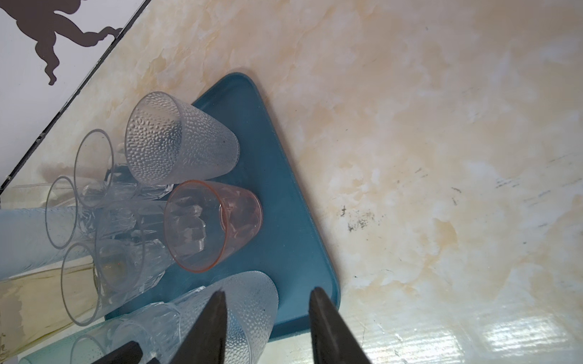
- Judging by depth only, is pixel (237, 259) nearer to the viewer than pixel (350, 273)?
= No.
- I'd like the distance from the camera to pixel (183, 343). Answer in millimetres. Just the number.
= 69
- What is the depth value of pixel (131, 144)? Answer in millimetres. Just the number.
= 216
- Is pixel (389, 70) in excess of 400 mm from the lens?
= No.
- Let me know whether pixel (266, 136) is farther from the camera than 500 mm.
= No.
- What's the z-distance of pixel (91, 282) from the camera? Answer in millimetres. Just the number.
= 290
